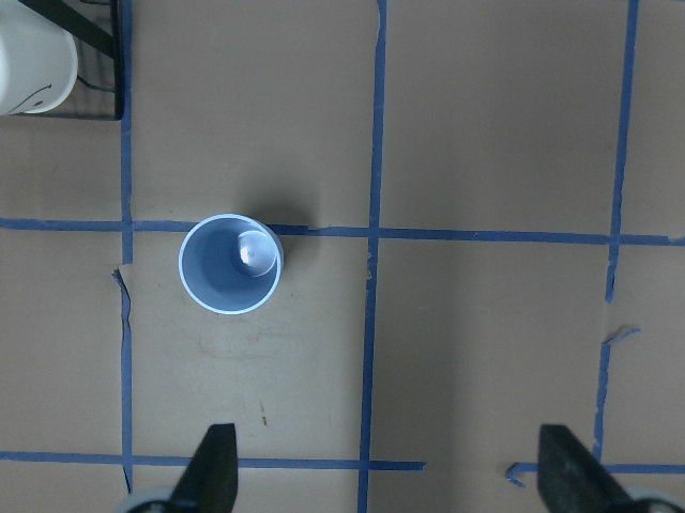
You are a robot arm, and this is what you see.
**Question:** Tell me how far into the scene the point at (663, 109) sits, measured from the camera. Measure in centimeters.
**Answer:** I'd say 48.1 cm.

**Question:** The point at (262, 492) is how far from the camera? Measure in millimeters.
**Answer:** Roughly 507 mm from the viewpoint.

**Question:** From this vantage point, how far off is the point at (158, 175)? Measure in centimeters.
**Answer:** 47.8 cm from the camera.

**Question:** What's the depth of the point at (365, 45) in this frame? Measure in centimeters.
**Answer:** I'd say 47.1 cm.

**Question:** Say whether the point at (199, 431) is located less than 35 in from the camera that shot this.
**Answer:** yes

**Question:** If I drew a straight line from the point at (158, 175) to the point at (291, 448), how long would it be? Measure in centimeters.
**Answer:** Around 30.1 cm, point to point.

